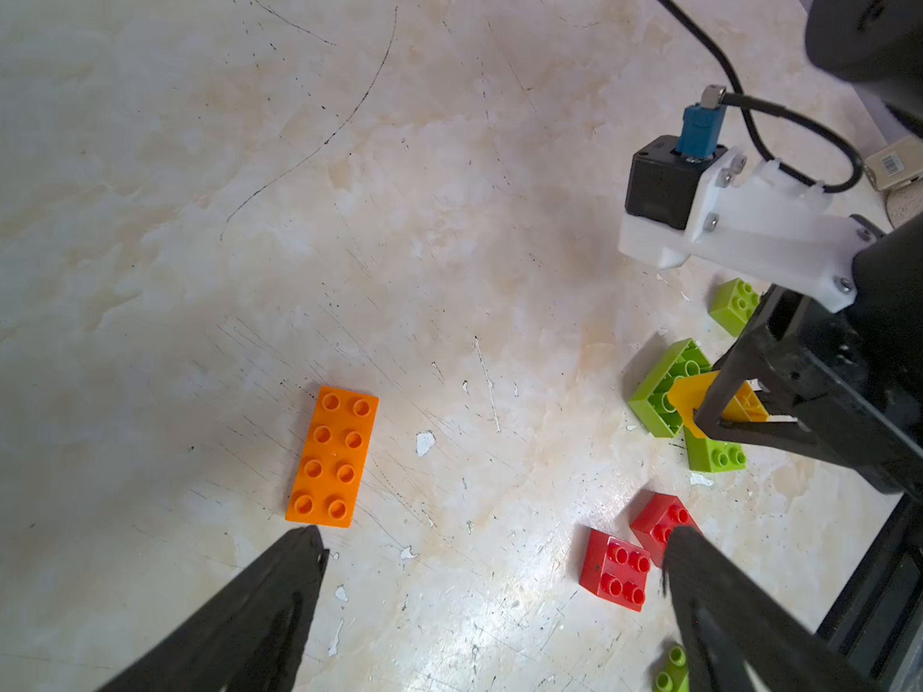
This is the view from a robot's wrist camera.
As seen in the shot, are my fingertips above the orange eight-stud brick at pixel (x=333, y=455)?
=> no
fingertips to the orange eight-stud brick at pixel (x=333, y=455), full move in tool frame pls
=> 0.080 m to the left, 0.057 m down and 0.090 m forward
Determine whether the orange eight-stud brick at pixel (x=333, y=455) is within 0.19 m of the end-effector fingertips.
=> yes
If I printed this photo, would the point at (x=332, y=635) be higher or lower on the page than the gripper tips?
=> lower
